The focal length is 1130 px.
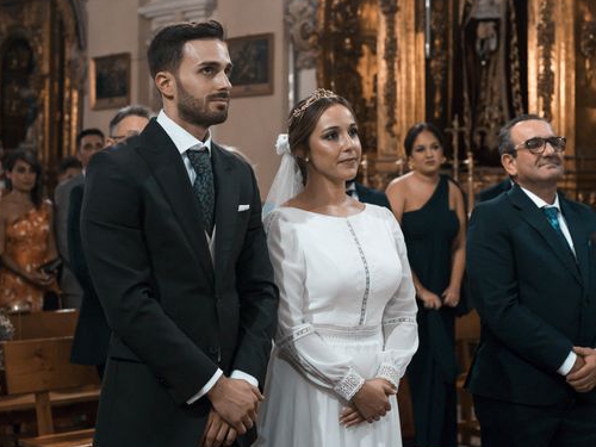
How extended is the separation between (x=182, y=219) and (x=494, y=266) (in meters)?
1.45

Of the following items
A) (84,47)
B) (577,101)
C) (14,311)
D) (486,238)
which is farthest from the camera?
(84,47)

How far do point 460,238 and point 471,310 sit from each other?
75 centimetres

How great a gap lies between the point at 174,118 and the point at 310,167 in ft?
2.08

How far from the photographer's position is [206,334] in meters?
2.94

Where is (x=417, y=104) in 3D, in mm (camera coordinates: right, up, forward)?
(1117, 1111, 10487)

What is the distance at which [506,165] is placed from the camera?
13.6 feet

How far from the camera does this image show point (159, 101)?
12729 mm

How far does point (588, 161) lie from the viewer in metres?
9.16

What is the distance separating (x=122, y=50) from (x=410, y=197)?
7.47m

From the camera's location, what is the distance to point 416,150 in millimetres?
6365

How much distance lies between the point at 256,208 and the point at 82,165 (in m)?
5.44

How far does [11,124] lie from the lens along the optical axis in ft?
55.4

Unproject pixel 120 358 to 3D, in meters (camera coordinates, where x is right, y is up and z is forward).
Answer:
(-0.46, -0.35, 2.95)

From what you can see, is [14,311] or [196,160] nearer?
[196,160]

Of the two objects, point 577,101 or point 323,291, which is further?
point 577,101

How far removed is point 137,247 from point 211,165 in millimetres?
342

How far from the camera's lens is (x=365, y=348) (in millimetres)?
3455

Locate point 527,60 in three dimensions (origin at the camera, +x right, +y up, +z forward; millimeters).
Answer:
(2023, 1440, 9905)

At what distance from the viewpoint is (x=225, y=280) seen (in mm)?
3010

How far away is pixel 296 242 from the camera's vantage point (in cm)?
343

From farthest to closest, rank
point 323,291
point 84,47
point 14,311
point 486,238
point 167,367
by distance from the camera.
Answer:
point 84,47, point 14,311, point 486,238, point 323,291, point 167,367

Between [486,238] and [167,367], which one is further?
[486,238]
